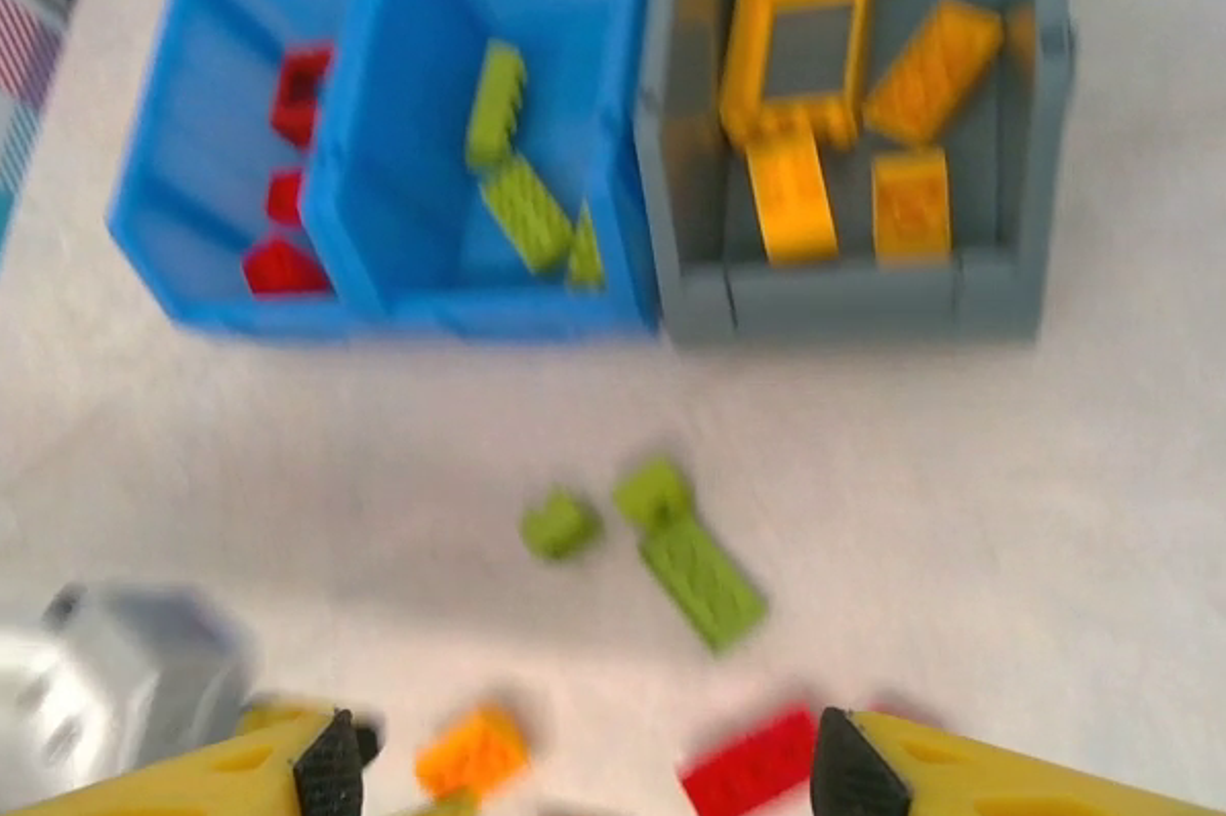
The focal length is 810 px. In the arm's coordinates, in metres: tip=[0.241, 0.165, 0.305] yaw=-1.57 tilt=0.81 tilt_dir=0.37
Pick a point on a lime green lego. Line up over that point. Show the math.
Lime green lego: pixel (495, 109)
Going straight down, the gripper lands at: (819, 702)
Gap right in the picture ≈ -0.146 m
Gap up in the picture ≈ 0.324 m
Picture right, in the arm's axes = (cos(yaw), sin(yaw)) = (cos(-1.57), sin(-1.57)) = (0.001, -1.000)
Picture up, in the arm's axes = (-sin(yaw), cos(yaw)) = (1.000, 0.001)
Move = gap right × picture right + gap up × picture up = -0.146 × (0.001, -1.000) + 0.324 × (1.000, 0.001) = (0.324, 0.146) m
Target = tip + move = (0.241, 0.165) + (0.324, 0.146) = (0.565, 0.311) m
Length of the move = √(0.324² + 0.146²) = 0.355 m
Lined up before moving (within 0.02 m)? 0.355 ≥ 0.02, so no
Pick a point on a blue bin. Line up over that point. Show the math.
Blue bin: pixel (413, 253)
Going straight down, the gripper lands at: (819, 702)
Gap right in the picture ≈ -0.186 m
Gap up in the picture ≈ 0.234 m
Picture right, in the arm's axes = (cos(yaw), sin(yaw)) = (cos(-1.57), sin(-1.57)) = (0.001, -1.000)
Picture up, in the arm's axes = (-sin(yaw), cos(yaw)) = (1.000, 0.001)
Move = gap right × picture right + gap up × picture up = -0.186 × (0.001, -1.000) + 0.234 × (1.000, 0.001) = (0.234, 0.186) m
Target = tip + move = (0.241, 0.165) + (0.234, 0.186) = (0.475, 0.351) m
Length of the move = √(0.234² + 0.186²) = 0.299 m
Lined up before moving (within 0.02 m)? 0.299 ≥ 0.02, so no
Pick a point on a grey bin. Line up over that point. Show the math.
Grey bin: pixel (724, 294)
Going straight down, the gripper lands at: (819, 702)
Gap right in the picture ≈ -0.019 m
Gap up in the picture ≈ 0.172 m
Picture right, in the arm's axes = (cos(yaw), sin(yaw)) = (cos(-1.57), sin(-1.57)) = (0.001, -1.000)
Picture up, in the arm's axes = (-sin(yaw), cos(yaw)) = (1.000, 0.001)
Move = gap right × picture right + gap up × picture up = -0.019 × (0.001, -1.000) + 0.172 × (1.000, 0.001) = (0.172, 0.019) m
Target = tip + move = (0.241, 0.165) + (0.172, 0.019) = (0.413, 0.184) m
Length of the move = √(0.172² + 0.019²) = 0.173 m
Lined up before moving (within 0.02 m)? 0.173 ≥ 0.02, so no
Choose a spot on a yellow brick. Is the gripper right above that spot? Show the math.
Yellow brick: pixel (942, 64)
Going straight down, the gripper lands at: (819, 702)
Gap right in the picture ≈ 0.084 m
Gap up in the picture ≈ 0.285 m
Picture right, in the arm's axes = (cos(yaw), sin(yaw)) = (cos(-1.57), sin(-1.57)) = (0.001, -1.000)
Picture up, in the arm's axes = (-sin(yaw), cos(yaw)) = (1.000, 0.001)
Move = gap right × picture right + gap up × picture up = 0.084 × (0.001, -1.000) + 0.285 × (1.000, 0.001) = (0.285, -0.084) m
Target = tip + move = (0.241, 0.165) + (0.285, -0.084) = (0.526, 0.081) m
Length of the move = √(0.285² + (-0.084)²) = 0.297 m
Lined up (within 0.02 m)? 0.297 ≥ 0.02, so no
